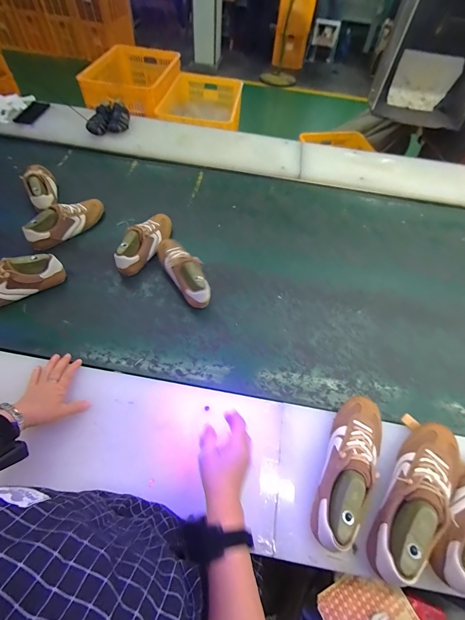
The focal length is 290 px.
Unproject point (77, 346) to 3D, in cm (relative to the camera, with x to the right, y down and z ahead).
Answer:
(-36.0, 8.6, 66.8)

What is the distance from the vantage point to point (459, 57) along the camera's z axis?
4.467 feet

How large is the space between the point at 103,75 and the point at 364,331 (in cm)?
183.2

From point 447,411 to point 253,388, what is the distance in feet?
1.436

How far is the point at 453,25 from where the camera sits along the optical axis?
1.195 meters

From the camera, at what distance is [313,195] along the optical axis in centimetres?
106.2

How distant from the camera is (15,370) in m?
0.590

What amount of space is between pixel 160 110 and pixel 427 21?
1.298 metres

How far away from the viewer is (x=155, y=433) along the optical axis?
1.814 feet

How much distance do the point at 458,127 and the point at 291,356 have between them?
1534mm

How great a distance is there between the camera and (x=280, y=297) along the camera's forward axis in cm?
80.1

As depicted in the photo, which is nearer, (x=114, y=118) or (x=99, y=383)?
(x=99, y=383)

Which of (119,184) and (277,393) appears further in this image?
(119,184)

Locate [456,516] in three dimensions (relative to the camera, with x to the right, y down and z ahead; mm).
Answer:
(361, 331, 462)

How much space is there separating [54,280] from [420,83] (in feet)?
6.321

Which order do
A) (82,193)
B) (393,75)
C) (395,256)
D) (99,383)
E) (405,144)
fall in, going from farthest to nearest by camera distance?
(405,144) → (393,75) → (82,193) → (395,256) → (99,383)

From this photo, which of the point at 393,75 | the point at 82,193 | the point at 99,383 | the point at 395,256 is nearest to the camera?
the point at 99,383

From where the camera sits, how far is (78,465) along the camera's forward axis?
0.502 meters

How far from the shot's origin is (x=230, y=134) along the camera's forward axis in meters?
1.161

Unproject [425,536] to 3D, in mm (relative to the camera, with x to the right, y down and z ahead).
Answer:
(275, 323, 410)

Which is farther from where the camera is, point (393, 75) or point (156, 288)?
point (393, 75)

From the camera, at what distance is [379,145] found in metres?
1.880

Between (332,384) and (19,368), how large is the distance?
26.63 inches
